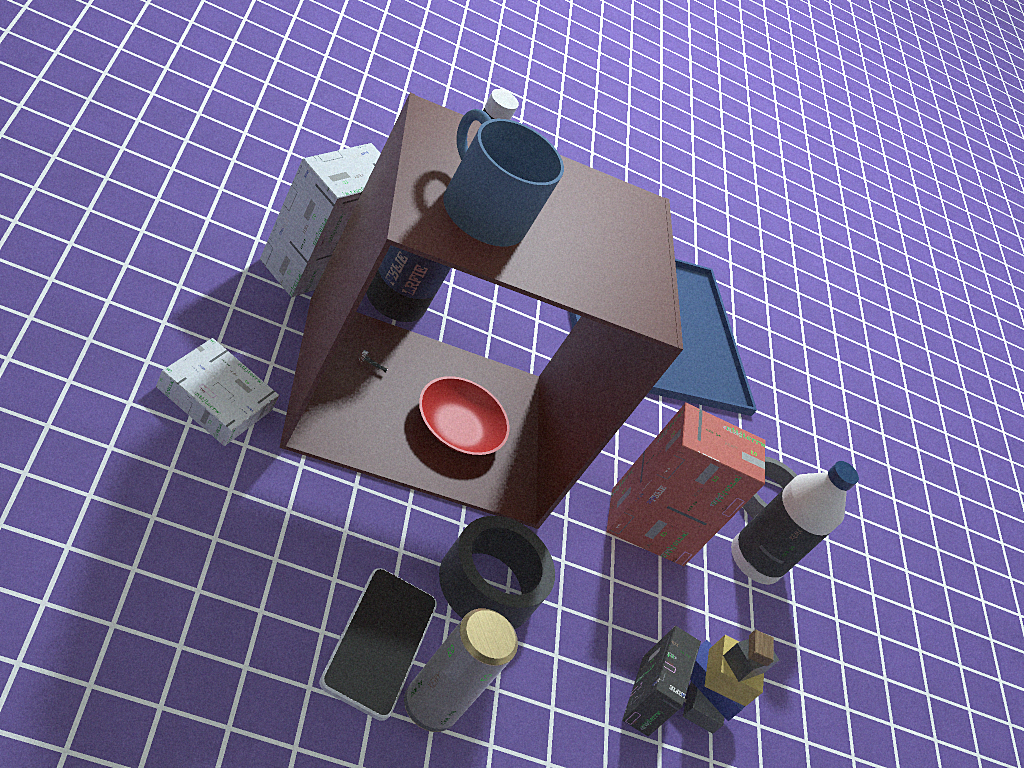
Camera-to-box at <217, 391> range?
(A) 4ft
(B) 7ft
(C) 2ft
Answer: A
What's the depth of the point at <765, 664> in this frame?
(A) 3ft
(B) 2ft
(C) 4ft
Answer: C
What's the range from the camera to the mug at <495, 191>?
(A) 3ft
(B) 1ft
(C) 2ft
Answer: A
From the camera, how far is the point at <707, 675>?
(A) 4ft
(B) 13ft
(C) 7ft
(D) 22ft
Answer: A
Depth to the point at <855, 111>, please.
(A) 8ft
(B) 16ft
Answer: A
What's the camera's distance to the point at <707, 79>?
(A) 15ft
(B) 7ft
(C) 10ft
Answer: B
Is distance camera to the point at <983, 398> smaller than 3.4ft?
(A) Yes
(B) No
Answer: B
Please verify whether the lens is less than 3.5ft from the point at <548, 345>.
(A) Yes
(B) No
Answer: B
